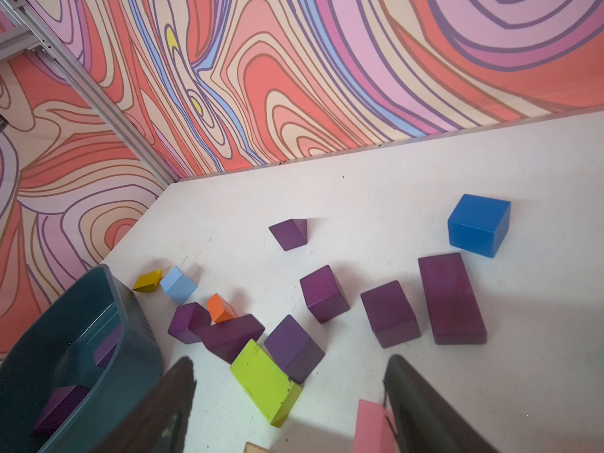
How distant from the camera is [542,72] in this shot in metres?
0.271

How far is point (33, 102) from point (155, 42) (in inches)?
12.44

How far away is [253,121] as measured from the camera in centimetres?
46.9

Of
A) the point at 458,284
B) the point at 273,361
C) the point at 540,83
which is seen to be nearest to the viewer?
the point at 458,284

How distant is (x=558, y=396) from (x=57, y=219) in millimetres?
793

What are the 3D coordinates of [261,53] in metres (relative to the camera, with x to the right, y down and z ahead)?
(-0.062, -0.240, 0.374)

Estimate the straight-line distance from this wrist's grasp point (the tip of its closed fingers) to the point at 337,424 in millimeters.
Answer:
115

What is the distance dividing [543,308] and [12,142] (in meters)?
0.821

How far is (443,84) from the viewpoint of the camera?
31.2 centimetres

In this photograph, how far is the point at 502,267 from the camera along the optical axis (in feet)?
0.643

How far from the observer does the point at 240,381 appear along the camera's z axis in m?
0.210

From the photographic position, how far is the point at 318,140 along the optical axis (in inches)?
17.40

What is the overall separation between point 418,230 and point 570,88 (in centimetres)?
21.0

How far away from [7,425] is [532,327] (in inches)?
19.12

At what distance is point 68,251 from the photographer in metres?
0.550

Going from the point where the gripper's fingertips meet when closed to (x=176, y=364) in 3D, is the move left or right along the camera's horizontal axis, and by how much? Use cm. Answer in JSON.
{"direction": "left", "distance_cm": 3.9}

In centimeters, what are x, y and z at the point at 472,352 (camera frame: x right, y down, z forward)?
(11.0, 7.6, 17.1)

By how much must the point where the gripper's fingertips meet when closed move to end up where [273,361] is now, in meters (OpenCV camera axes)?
(-0.020, 0.053, 0.114)

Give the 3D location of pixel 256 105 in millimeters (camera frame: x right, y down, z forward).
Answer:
(-83, -199, 442)

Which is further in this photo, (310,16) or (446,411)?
(310,16)

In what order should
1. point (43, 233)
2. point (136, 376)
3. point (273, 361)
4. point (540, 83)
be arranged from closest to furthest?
point (273, 361)
point (136, 376)
point (540, 83)
point (43, 233)

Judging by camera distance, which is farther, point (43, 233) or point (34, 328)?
point (43, 233)

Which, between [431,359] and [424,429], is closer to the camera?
[424,429]

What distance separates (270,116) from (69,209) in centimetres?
50.9

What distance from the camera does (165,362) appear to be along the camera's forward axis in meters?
0.283

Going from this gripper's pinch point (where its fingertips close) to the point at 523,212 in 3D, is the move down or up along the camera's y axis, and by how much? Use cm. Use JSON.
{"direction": "up", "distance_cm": 6.1}

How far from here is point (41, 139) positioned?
509 millimetres
